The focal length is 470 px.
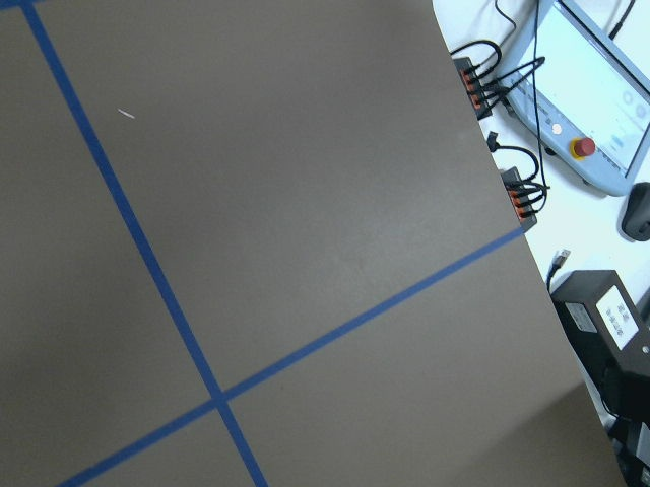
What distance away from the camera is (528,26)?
2.230 feet

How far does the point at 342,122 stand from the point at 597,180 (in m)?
0.45

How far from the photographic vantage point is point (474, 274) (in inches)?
21.23

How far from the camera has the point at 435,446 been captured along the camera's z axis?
19.96 inches

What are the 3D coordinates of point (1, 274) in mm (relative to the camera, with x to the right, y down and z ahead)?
(-262, 26, 378)

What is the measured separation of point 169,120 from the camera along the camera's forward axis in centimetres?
43.3

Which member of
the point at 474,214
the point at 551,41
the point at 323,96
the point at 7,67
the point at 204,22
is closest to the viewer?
the point at 7,67

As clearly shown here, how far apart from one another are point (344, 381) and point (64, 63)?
39.1 centimetres

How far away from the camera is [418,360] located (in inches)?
19.94

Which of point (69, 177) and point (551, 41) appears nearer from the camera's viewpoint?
point (69, 177)

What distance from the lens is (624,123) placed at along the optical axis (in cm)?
73.8

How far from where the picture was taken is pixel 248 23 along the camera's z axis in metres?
0.47

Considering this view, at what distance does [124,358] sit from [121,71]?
0.836 ft

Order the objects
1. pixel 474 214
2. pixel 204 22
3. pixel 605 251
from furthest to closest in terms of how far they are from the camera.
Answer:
1. pixel 605 251
2. pixel 474 214
3. pixel 204 22

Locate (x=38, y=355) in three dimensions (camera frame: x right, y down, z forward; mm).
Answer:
(-236, 93, 383)

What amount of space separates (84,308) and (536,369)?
1.623ft

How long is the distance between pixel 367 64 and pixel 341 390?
0.35 meters

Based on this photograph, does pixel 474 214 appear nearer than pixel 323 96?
No

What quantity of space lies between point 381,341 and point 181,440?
21.4cm

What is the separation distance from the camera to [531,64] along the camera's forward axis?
26.50 inches

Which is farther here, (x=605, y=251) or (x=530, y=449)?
(x=605, y=251)

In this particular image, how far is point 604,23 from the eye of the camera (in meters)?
0.76

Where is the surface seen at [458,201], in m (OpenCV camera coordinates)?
(0.152, -0.047, 0.539)
